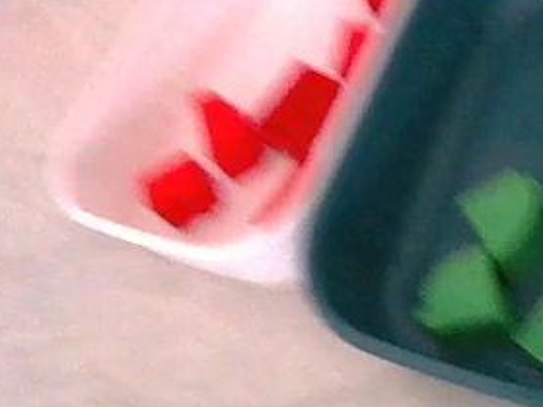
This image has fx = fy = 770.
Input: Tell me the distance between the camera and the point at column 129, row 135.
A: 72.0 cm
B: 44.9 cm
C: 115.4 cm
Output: B
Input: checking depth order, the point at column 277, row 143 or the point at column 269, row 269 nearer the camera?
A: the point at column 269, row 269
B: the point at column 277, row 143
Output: A
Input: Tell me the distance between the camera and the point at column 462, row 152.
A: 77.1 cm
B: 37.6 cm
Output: B
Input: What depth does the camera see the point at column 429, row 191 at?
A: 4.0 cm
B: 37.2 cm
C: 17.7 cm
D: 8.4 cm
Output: B
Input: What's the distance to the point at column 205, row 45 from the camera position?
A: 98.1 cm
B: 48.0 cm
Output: B
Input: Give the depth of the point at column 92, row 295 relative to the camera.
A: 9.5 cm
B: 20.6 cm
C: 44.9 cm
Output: C
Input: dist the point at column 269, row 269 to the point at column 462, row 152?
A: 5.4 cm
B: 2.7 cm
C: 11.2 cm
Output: C
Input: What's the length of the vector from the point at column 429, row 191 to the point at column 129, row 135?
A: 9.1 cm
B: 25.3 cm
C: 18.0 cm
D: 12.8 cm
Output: C
